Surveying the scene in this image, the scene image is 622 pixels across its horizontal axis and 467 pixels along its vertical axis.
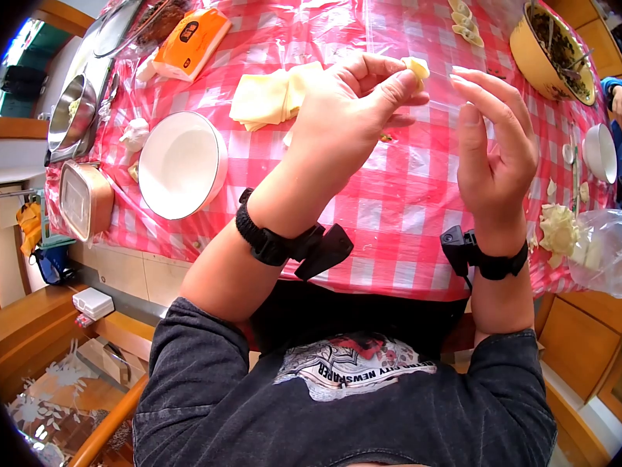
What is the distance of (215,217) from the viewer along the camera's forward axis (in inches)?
12.40

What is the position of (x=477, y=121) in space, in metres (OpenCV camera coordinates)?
(0.117, -0.081, 0.125)

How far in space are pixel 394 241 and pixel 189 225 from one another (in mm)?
290

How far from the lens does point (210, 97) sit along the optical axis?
27.9 centimetres

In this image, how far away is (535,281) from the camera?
27.3 cm

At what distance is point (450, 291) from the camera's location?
11.87 inches

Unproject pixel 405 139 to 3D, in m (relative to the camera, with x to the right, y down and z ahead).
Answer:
(0.119, -0.120, 0.271)

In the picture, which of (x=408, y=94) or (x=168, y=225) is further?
(x=168, y=225)

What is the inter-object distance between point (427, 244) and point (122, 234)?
498mm

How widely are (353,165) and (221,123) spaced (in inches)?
8.50

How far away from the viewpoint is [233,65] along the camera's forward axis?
27.1 centimetres

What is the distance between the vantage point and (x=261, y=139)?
29.2 centimetres

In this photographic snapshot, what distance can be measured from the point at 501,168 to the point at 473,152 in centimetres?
2.9

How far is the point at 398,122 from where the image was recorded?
193 mm

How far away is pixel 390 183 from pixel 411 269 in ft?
0.391

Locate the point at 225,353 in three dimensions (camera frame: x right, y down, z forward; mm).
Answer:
(-98, 134, 232)

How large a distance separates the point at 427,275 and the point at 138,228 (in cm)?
45.9

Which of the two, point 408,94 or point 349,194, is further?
point 349,194

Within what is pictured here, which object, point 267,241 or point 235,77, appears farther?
point 235,77

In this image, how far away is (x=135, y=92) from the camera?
0.280m

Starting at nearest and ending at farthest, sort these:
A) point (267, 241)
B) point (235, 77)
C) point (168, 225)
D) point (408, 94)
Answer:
1. point (408, 94)
2. point (267, 241)
3. point (235, 77)
4. point (168, 225)

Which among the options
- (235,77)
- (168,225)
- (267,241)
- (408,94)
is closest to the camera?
(408,94)

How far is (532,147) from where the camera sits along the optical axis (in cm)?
11.1
